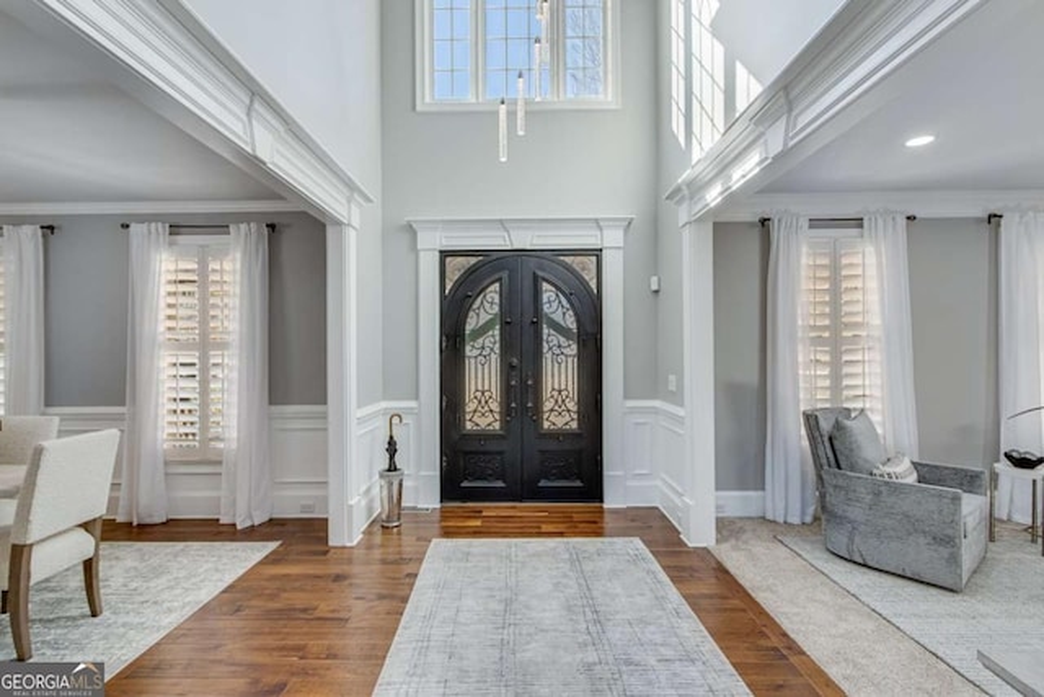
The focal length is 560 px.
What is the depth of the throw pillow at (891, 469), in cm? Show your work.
Endpoints: (872, 469), (917, 476)
Physical size ≈ 30.1 cm
Apparent size = √((917 - 872)² + (476 - 469)²) = 46 px
Distance = focal length · physical size / apparent size = 560 · 30.1 / 46 = 366.4 cm
